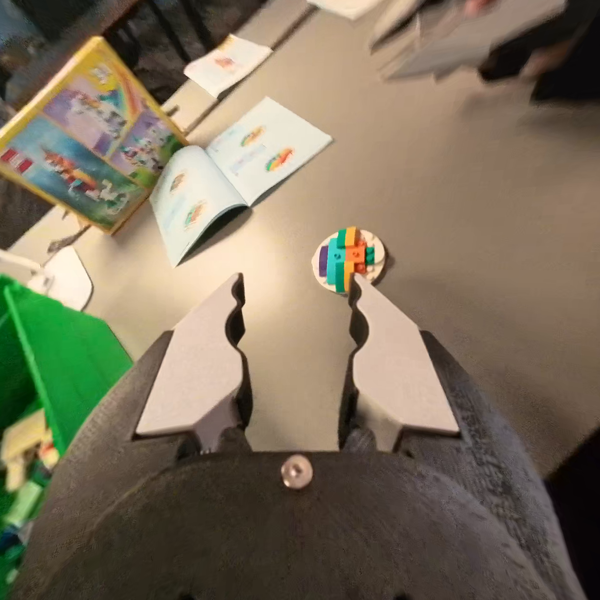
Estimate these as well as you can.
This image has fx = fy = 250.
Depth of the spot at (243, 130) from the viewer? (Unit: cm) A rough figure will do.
Approximately 37 centimeters.
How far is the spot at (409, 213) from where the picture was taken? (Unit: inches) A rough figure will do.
The depth is 9 inches.
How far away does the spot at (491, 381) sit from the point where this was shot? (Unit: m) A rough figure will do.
The camera is 0.16 meters from the spot at (491, 381).
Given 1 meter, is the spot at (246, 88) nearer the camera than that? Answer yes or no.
yes
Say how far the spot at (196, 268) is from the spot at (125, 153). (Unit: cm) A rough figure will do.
approx 21 centimeters
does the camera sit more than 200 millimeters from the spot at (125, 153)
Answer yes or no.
yes
